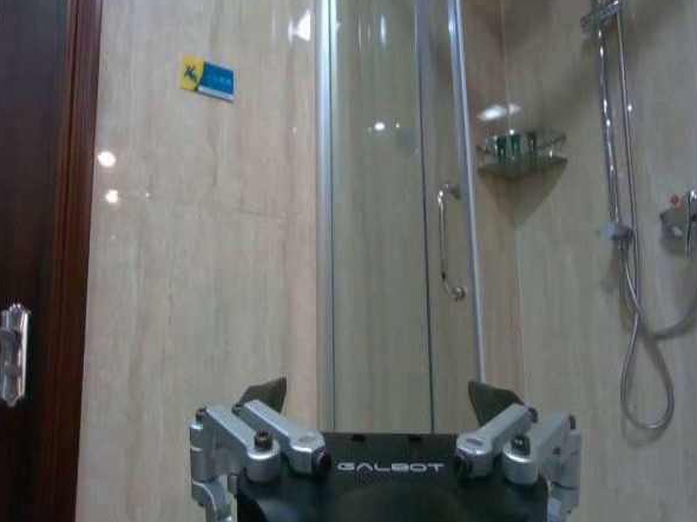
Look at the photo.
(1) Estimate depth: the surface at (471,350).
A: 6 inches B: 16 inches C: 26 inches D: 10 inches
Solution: C
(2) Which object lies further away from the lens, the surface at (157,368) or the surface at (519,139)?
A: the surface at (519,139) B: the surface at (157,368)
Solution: A
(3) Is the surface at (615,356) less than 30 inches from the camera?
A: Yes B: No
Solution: B
